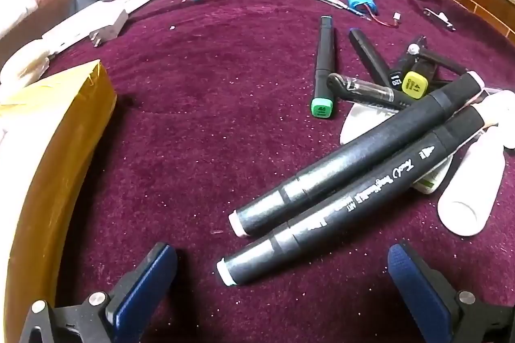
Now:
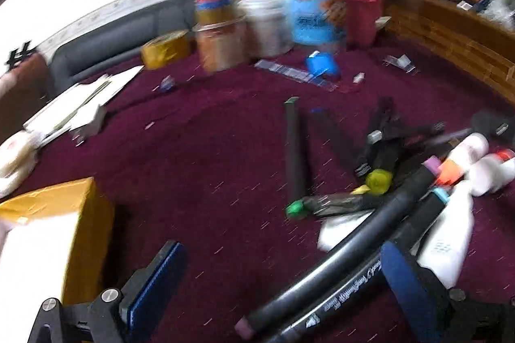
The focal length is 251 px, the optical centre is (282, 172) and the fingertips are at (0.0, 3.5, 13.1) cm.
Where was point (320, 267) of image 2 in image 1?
[337, 158]
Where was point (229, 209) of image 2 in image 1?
[243, 100]
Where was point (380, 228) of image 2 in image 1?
[412, 126]
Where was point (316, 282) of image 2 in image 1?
[329, 175]
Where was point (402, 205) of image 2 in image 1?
[438, 107]
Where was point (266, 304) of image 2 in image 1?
[264, 196]
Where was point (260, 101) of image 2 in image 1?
[292, 17]
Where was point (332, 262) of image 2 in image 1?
[352, 155]
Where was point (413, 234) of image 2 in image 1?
[448, 139]
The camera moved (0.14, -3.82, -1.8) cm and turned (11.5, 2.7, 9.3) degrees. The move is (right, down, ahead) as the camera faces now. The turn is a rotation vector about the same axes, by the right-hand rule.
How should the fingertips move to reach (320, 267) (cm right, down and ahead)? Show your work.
Same point in image 1: (337, 158)
Lens distortion: too large to triangulate
Depth ≈ 11.9 cm
Right of the camera ≈ 2.0 cm
Down from the camera ≈ 4.8 cm
Offset = (right, down, depth) − fingertips = (2.0, 4.8, 11.9) − (0.0, 3.5, 13.1) = (2.0, 1.3, -1.2) cm
Between the fingers? yes
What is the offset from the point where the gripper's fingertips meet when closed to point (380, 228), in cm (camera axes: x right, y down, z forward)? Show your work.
Same point in image 1: (412, 126)
Lens distortion: too large to triangulate
Depth ≈ 11.8 cm
Right of the camera ≈ 5.0 cm
Down from the camera ≈ 2.8 cm
Offset = (right, down, depth) − fingertips = (5.0, 2.8, 11.8) − (0.0, 3.5, 13.1) = (5.0, -0.7, -1.3) cm
Between the fingers? maybe
